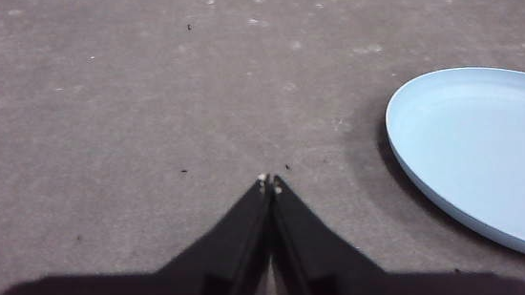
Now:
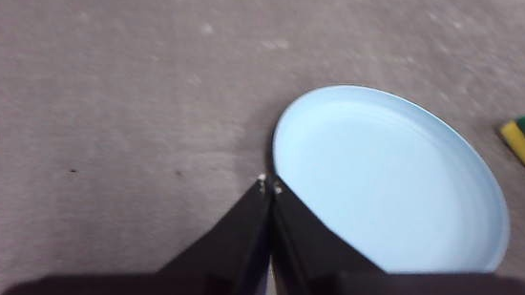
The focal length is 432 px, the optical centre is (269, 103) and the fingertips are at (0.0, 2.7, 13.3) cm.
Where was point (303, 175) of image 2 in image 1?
[424, 158]
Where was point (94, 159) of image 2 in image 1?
[203, 160]
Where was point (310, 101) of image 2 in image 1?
[417, 87]
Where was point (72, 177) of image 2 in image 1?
[183, 176]
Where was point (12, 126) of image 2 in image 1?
[126, 139]
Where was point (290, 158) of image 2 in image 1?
[407, 143]
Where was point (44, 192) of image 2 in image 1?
[158, 191]
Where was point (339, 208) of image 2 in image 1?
[464, 185]
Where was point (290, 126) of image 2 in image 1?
[400, 113]
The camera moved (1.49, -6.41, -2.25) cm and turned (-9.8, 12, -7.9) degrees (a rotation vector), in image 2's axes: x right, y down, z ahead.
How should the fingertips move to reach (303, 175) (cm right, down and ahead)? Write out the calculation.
In image 1: (424, 158)
Lens distortion: small
Corrected for the turn = (424, 158) rotated by (9.8, -12, 7.9) degrees = (323, 96)
Shift in y = 96 - 175 = -79 px
Pixels from centre = 96 - 103 = -7 px
Depth = (focal length × move down - pixels from centre × move ahead) / shift = (432 × (-6.41) - (-7) × (-2.25)) / (-79) = (-2769.12 - 15.75) / (-79) = -2784.87 / (-79) = 35.3 cm
Right of the camera = (x - centre x) × depth / focal length = (303 - 269) × 35.3 / 432 = 2.8 cm
Down from the camera = (y - centre y) × depth / focal length = (175 - 103) × 35.3 / 432 = 5.9 cm
Offset = (right, down, depth) - fingertips = (2.8, 5.9, 35.3) - (0.0, 2.7, 13.3) = (2.8, 3.2, 22.0) cm
Would the fingertips close on that exact spot? no
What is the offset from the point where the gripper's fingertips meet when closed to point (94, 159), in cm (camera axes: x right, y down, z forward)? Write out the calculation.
In image 1: (203, 160)
Lens distortion: small
Corrected for the turn = (203, 160) rotated by (9.8, -12, 7.9) degrees = (104, 70)
Shift in y = 70 - 159 = -89 px
Pixels from centre = 70 - 103 = -33 px
Depth = (focal length × move down - pixels from centre × move ahead) / shift = (432 × (-6.41) - (-33) × (-2.25)) / (-89) = (-2769.12 - 74.25) / (-89) = -2843.37 / (-89) = 31.9 cm
Right of the camera = (x - centre x) × depth / focal length = (94 - 269) × 31.9 / 432 = -12.9 cm
Down from the camera = (y - centre y) × depth / focal length = (159 - 103) × 31.9 / 432 = 4.1 cm
Offset = (right, down, depth) - fingertips = (-12.9, 4.1, 31.9) - (0.0, 2.7, 13.3) = (-12.9, 1.4, 18.6) cm
Would the fingertips close on that exact spot? no
